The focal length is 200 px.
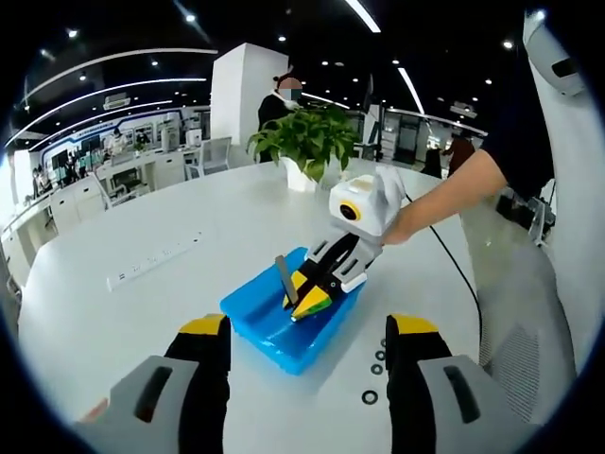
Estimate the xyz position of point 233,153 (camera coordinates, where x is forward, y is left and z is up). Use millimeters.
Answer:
(2950, 1198, 1221)

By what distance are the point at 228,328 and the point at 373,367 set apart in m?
0.191

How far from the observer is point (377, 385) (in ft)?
0.548

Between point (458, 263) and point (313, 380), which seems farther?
point (458, 263)

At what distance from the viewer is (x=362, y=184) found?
207mm

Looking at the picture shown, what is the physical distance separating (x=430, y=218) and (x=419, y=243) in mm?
239

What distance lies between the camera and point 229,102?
8.591ft

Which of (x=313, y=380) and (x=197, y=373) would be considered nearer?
(x=197, y=373)

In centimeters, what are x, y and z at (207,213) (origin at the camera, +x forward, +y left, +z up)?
(54.7, 29.6, 4.6)

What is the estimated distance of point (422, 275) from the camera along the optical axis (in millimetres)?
343

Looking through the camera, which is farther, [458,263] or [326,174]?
[326,174]

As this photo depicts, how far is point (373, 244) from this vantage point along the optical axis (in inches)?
8.88

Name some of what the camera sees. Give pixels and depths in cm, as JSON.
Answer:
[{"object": "potted plant", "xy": [307, 142], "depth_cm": 59.6}, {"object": "container", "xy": [259, 322], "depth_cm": 24.6}]

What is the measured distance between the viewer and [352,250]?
0.243 m

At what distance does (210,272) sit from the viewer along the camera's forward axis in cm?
32.7

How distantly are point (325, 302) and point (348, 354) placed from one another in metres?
0.081

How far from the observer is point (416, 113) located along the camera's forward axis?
440.9 centimetres

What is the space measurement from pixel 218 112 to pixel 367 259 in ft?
12.089
